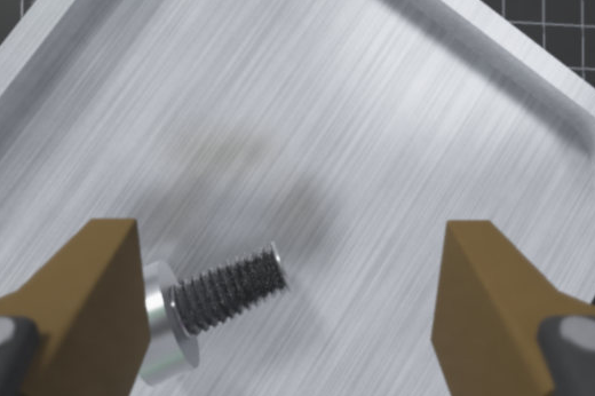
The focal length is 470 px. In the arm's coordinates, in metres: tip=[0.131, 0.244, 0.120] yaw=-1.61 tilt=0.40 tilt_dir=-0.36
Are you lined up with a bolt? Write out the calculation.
Bolt: pixel (200, 308)
Going straight down, the gripper lands at: (261, 218)
Offset right in the image ≈ -0.017 m
Offset up in the image ≈ -0.021 m
Image right, in the arm's axes = (cos(yaw), sin(yaw)) = (cos(-1.61), sin(-1.61)) = (-0.039, -0.999)
Image up, in the arm's axes = (-sin(yaw), cos(yaw)) = (0.999, -0.039)
Move = offset right × image right + offset up × image up = -0.017 × (-0.039, -0.999) + (-0.021) × (0.999, -0.039) = (-0.020, 0.018) m
Target = tip + move = (0.131, 0.244) + (-0.020, 0.018) = (0.111, 0.262) m
Length of the move = √((-0.020)² + 0.018²) = 0.027 m
Lined up (within 0.02 m)? 0.027 ≥ 0.02, so no
